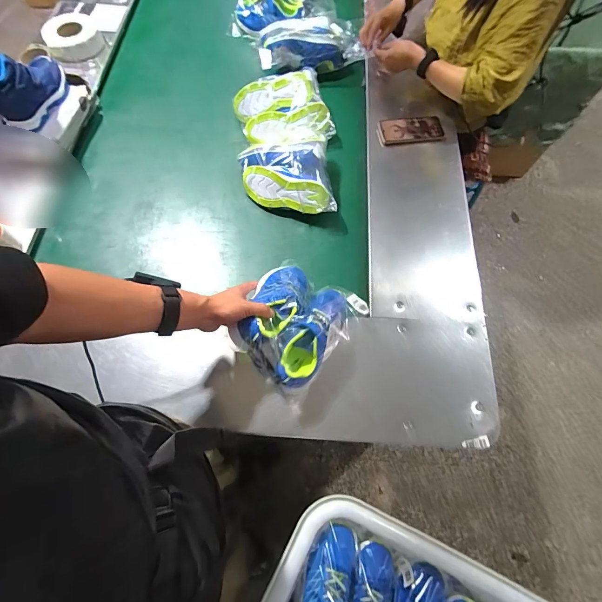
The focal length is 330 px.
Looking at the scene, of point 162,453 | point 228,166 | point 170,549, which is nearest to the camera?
point 170,549

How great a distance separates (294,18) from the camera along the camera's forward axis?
3.307ft

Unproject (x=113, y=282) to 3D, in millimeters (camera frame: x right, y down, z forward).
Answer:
(-248, -25, 430)

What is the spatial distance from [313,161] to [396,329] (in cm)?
43.6

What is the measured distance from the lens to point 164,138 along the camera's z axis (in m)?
0.92

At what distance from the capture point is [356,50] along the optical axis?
0.98 m

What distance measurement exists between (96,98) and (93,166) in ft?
0.76

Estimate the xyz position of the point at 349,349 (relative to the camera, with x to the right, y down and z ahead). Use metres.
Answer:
(0.099, 0.098, 0.665)

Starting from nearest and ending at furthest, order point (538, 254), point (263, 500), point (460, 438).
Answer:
point (460, 438) < point (263, 500) < point (538, 254)

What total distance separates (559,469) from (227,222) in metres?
1.46

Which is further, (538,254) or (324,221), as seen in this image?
(538,254)

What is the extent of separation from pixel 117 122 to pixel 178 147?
210 millimetres

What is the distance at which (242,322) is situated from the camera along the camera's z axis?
56.5 cm

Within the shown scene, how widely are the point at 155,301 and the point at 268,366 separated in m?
0.22

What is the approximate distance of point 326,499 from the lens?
626mm

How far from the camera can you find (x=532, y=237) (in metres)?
1.59

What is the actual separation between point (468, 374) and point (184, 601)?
1.883ft

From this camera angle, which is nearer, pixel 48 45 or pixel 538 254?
pixel 48 45

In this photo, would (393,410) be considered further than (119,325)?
Yes

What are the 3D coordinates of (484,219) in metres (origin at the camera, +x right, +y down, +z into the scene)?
(0.911, -0.404, 1.615)

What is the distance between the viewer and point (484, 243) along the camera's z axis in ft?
5.16

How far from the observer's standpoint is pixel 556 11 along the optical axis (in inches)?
26.95

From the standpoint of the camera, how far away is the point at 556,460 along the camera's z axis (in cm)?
121.5
